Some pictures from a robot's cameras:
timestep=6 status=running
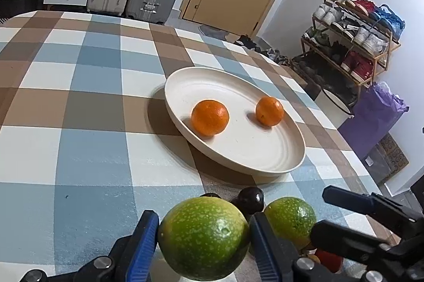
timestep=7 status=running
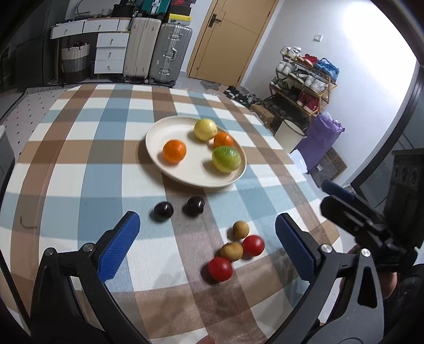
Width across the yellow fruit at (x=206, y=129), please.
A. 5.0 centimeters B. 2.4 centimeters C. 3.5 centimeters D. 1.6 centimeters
A.
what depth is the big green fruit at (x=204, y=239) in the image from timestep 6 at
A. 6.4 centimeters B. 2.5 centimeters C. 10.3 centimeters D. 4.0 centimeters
C.
